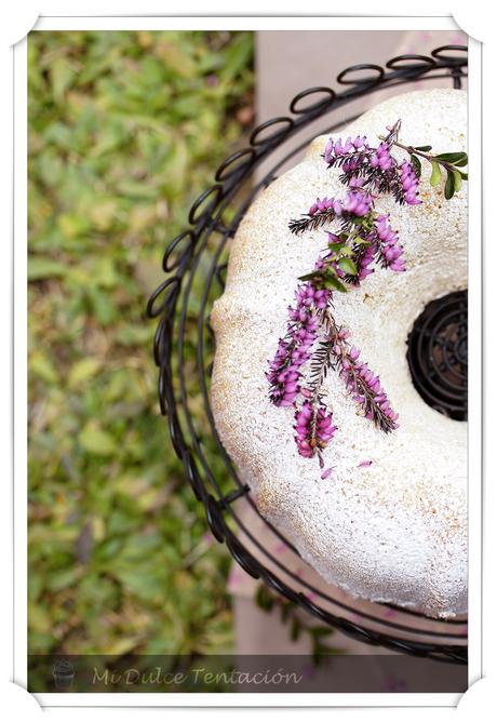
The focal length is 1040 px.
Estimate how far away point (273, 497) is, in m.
0.45
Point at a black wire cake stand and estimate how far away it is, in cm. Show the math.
Location: (199, 348)
Endpoints: (294, 97), (307, 612)
Apparent size = √((307 − 294)² + (612 − 97)²) = 515 px
Actual size ≈ 25.0 cm
Distance from the camera = focal length × actual size / apparent size = 1040 × 25.0 / 515 = 50.5 cm
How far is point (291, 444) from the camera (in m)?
0.44
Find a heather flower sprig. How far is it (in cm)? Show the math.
Location: (344, 272)
Endpoints: (298, 451), (399, 120)
Apparent size = √((399 − 298)² + (451 − 120)²) = 346 px
Actual size ≈ 14.2 cm
Distance from the camera = focal length × actual size / apparent size = 1040 × 14.2 / 346 = 42.7 cm
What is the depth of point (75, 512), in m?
0.60
